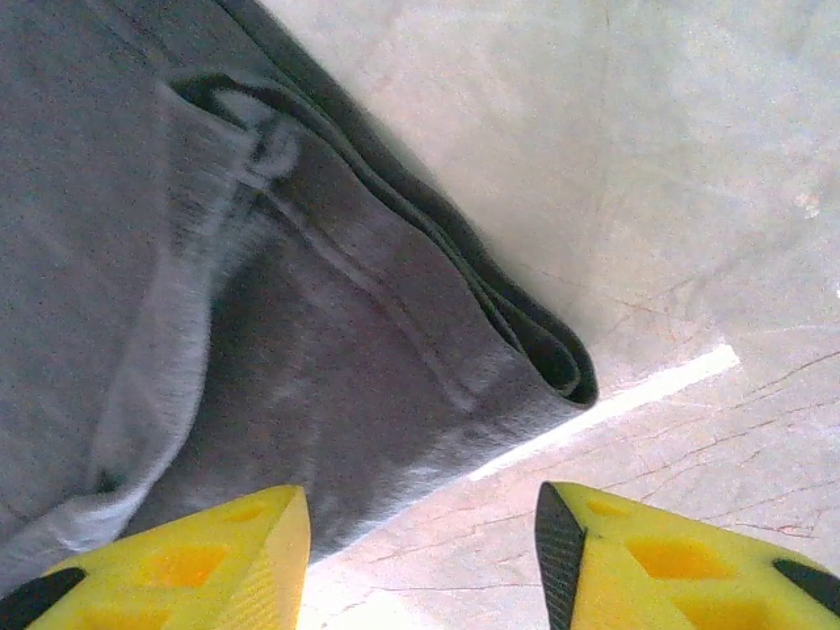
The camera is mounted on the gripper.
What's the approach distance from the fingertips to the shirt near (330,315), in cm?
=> ~5.3 centimeters
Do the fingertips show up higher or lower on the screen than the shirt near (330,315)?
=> Lower
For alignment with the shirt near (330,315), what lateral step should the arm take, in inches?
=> Left 0.9 inches
